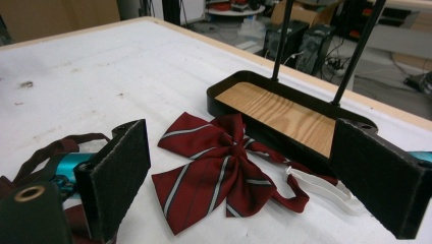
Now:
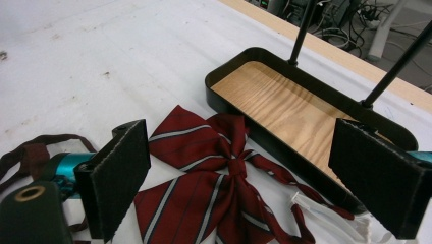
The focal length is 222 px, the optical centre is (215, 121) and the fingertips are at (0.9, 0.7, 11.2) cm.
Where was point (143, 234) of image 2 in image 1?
[162, 207]
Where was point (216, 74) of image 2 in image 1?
[215, 89]
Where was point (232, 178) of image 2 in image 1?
[236, 159]
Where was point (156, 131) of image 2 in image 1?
[168, 130]
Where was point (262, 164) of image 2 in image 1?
[259, 148]
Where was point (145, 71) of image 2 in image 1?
[153, 92]
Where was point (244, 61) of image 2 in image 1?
[235, 82]
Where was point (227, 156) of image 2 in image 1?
[230, 144]
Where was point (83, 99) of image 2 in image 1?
[101, 112]
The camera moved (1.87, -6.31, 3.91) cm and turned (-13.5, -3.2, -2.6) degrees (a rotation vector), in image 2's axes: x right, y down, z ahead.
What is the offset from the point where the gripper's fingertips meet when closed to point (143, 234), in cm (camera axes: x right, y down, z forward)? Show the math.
Match in image 1: (162, 207)
Lens distortion: small
Without the rotation = (162, 207) rotated by (13.5, 3.2, 2.6) degrees = (175, 148)
Shift in y = 148 − 234 = -86 px
Pixels from centre = 148 − 121 = 27 px
Depth = (focal length × move down − pixels from centre × move ahead) ÷ shift = (222 × (-6.31) − 27 × 3.91) ÷ (-86) = (-1400.82 − 105.57) ÷ (-86) = -1506.39 ÷ (-86) = 17.5 cm
Right of the camera = (x − centre x) × depth ÷ focal length = (143 − 215) × 17.5 ÷ 222 = -5.7 cm
Down from the camera = (y − centre y) × depth ÷ focal length = (234 − 121) × 17.5 ÷ 222 = 8.9 cm
From the fingertips = (right, down, depth) − fingertips = (-5.7, 8.9, 17.5) − (0.9, 0.7, 11.2) = (-6.6, 8.2, 6.3) cm
Would the fingertips close on that exact spot? no
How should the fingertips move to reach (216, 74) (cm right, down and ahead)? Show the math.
Match in image 1: (215, 89)
Lens distortion: small
Without the rotation = (215, 89) rotated by (13.5, 3.2, 2.6) degrees = (231, 33)
Shift in y = 33 − 74 = -41 px
Pixels from centre = 33 − 121 = -88 px
Depth = (focal length × move down − pixels from centre × move ahead) ÷ shift = (222 × (-6.31) − (-88) × 3.91) ÷ (-41) = (-1400.82 − (-344.08)) ÷ (-41) = -1056.74 ÷ (-41) = 25.8 cm
Right of the camera = (x − centre x) × depth ÷ focal length = (216 − 215) × 25.8 ÷ 222 = 0.1 cm
Down from the camera = (y − centre y) × depth ÷ focal length = (74 − 121) × 25.8 ÷ 222 = -5.5 cm
From the fingertips = (right, down, depth) − fingertips = (0.1, -5.5, 25.8) − (0.9, 0.7, 11.2) = (-0.8, -6.2, 14.6) cm
Would the fingertips close on that exact spot? no
